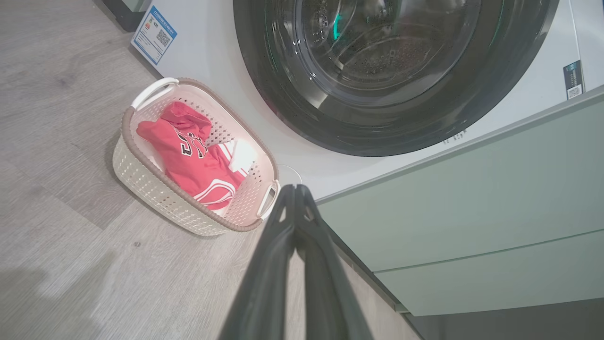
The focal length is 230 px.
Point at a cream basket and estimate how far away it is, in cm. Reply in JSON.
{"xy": [145, 180], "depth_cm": 38.9}
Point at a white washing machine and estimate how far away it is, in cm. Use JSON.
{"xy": [370, 84], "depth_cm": 49.4}
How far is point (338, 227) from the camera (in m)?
0.804
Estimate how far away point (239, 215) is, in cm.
53.8
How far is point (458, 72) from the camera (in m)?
0.403
